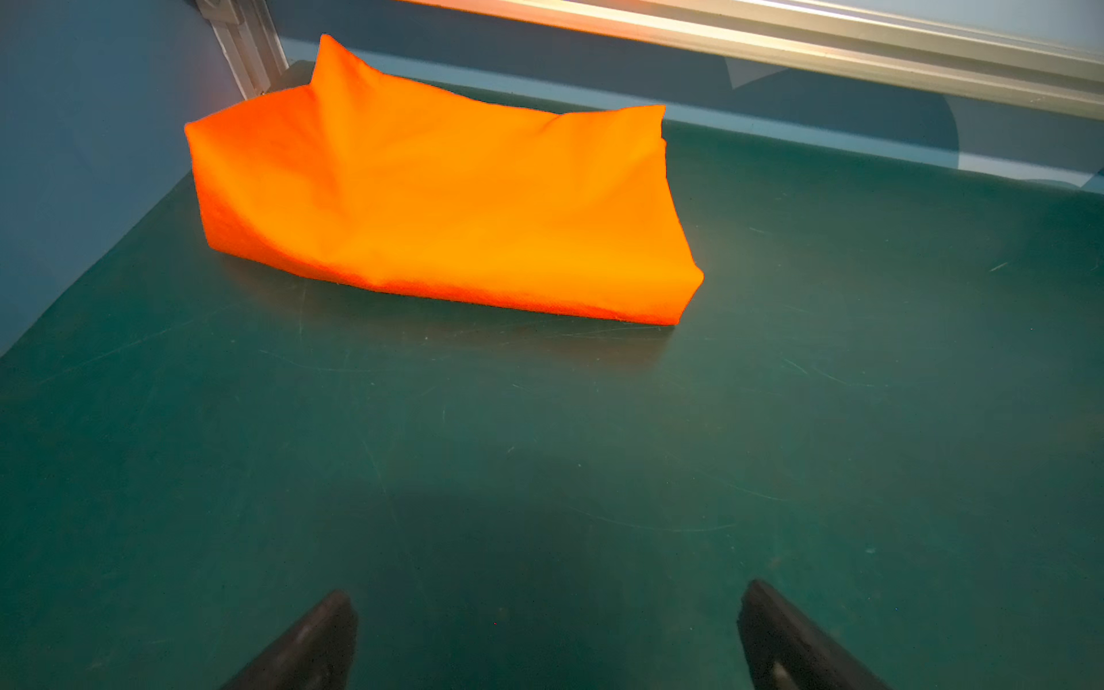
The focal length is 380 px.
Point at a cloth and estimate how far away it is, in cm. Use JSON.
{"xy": [370, 180], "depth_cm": 21.9}
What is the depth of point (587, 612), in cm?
14.2
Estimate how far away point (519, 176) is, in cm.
23.6
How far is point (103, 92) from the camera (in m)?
0.23
